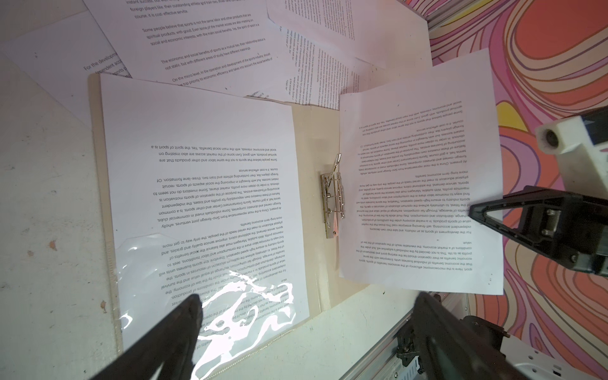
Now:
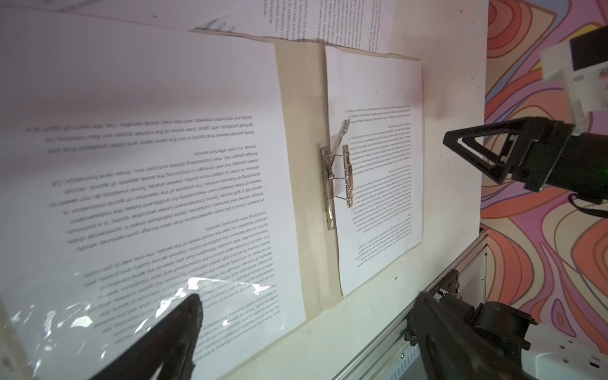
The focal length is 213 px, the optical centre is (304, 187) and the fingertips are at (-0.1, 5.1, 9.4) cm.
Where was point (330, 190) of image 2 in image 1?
[328, 206]
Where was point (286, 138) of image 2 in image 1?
[297, 165]
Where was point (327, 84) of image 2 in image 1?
[326, 131]
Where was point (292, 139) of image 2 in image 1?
[301, 166]
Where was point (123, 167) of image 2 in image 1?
[196, 175]
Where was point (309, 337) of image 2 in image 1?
[312, 335]
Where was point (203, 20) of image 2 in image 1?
[251, 91]
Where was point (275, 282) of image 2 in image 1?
[286, 276]
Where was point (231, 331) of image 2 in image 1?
[251, 314]
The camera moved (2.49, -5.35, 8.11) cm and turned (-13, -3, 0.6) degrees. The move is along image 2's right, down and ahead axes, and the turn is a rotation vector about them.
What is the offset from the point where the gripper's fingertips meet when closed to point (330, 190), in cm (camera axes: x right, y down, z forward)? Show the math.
In image 1: (328, 206)
Lens distortion: small
With the camera's turn undone = (328, 206) rotated by (13, 3, -0.6) degrees = (340, 157)
Disparity in y = 157 − 190 = -33 px
Pixels from centre = 157 − 187 = -30 px
Depth = (focal length × move down − pixels from centre × move ahead) ÷ disparity = (213 × (-5.35) − (-30) × 8.11) ÷ (-33) = (-1139.55 − (-243.3)) ÷ (-33) = -896.25 ÷ (-33) = 27.2 cm
Right of the camera = (x − centre x) × depth ÷ focal length = (330 − 304) × 27.2 ÷ 213 = 3.3 cm
Down from the camera = (y − centre y) × depth ÷ focal length = (190 − 187) × 27.2 ÷ 213 = 0.4 cm
Offset = (right, down, depth) − fingertips = (3.3, 0.4, 27.2) − (-0.1, 5.1, 9.4) = (3.4, -4.7, 17.8) cm
Would the fingertips close on that exact spot? no
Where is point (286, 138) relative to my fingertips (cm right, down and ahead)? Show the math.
In image 1: (297, 165)
Lens distortion: small
With the camera's turn undone = (297, 165) rotated by (13, 3, -0.6) degrees = (308, 114)
Disparity in y = 114 − 138 = -24 px
Pixels from centre = 114 − 187 = -73 px
Depth = (focal length × move down − pixels from centre × move ahead) ÷ disparity = (213 × (-5.35) − (-73) × 8.11) ÷ (-24) = (-1139.55 − (-592.03)) ÷ (-24) = -547.52 ÷ (-24) = 22.8 cm
Right of the camera ≈ -1.9 cm
Down from the camera ≈ -4.9 cm
Offset = (right, down, depth) − fingertips = (-1.9, -4.9, 22.8) − (-0.1, 5.1, 9.4) = (-1.8, -10.0, 13.4) cm
Would the fingertips close on that exact spot? no
